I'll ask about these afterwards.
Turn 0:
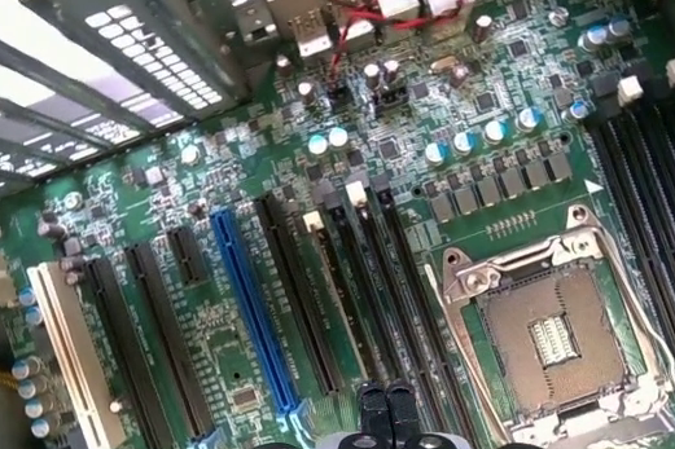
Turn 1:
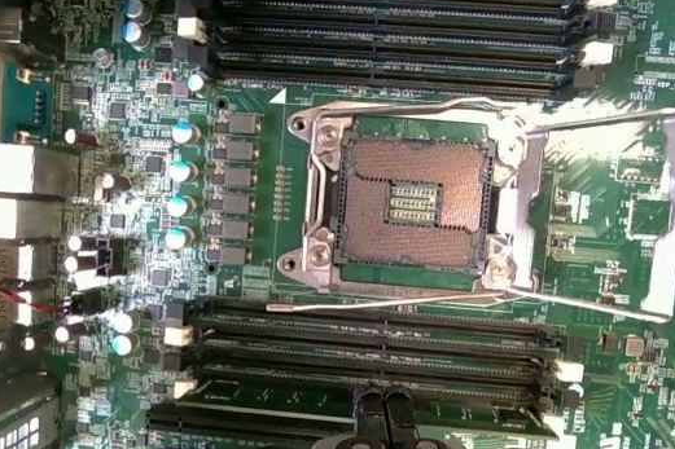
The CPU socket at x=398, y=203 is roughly sixty millimetres across.
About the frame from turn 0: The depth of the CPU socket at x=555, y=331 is two hundred sixteen millimetres.
